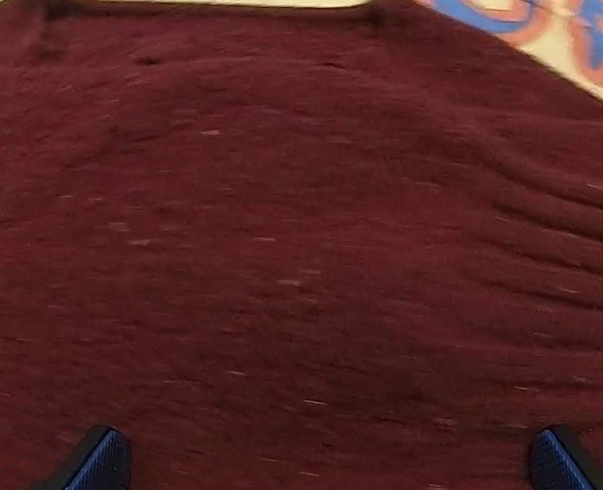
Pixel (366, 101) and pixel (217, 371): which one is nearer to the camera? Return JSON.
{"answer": "pixel (217, 371)"}
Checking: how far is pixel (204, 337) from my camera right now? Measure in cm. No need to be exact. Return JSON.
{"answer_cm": 12}
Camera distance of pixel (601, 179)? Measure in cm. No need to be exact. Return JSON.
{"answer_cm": 14}
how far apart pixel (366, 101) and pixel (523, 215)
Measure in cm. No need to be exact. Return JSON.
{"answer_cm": 6}
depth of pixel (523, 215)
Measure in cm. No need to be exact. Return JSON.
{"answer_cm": 13}
